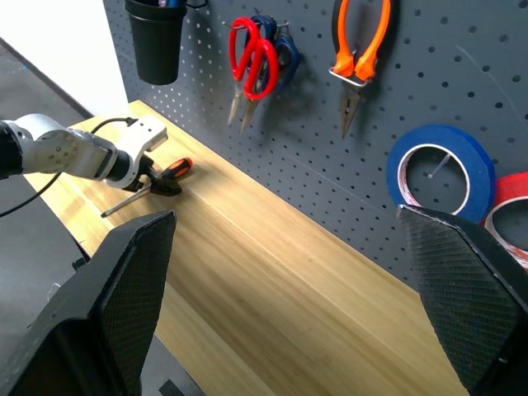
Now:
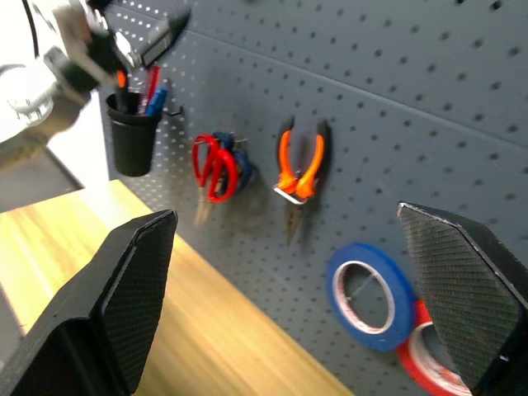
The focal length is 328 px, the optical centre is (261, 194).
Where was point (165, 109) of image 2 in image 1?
[189, 1]
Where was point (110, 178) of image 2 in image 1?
[130, 100]
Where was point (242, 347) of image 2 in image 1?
[293, 250]
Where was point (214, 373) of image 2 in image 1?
[270, 274]
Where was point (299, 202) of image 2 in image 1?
[359, 85]
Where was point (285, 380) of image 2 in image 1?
[339, 277]
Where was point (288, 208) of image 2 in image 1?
[344, 95]
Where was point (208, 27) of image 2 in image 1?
out of view
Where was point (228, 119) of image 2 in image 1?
[264, 0]
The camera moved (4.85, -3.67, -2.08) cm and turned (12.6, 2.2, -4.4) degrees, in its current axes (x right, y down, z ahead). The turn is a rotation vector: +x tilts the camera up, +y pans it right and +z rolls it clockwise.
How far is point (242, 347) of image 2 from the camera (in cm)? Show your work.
Match in image 1: (293, 250)
Lens distortion: small
Corrected for the turn = (293, 250) rotated by (-12.6, -2.2, 4.4) degrees = (274, 330)
Shift in x = 274 - 242 = 32 px
Pixels from centre = 274 - 261 = 13 px
Depth = (focal length · move right - pixels from centre · move ahead) / shift = (328 · 4.85 - 13 · (-2.08)) / 32 = (1590.8 - (-27.04)) / 32 = 1617.84 / 32 = 50.6 cm
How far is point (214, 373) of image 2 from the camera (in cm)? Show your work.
Match in image 1: (270, 274)
Lens distortion: small
Corrected for the turn = (270, 274) rotated by (-12.6, -2.2, 4.4) degrees = (248, 356)
Shift in x = 248 - 214 = 34 px
Pixels from centre = 248 - 261 = -13 px
Depth = (focal length · move right - pixels from centre · move ahead) / shift = (328 · 4.85 - (-13) · (-2.08)) / 34 = (1590.8 - 27.04) / 34 = 1563.76 / 34 = 46.0 cm
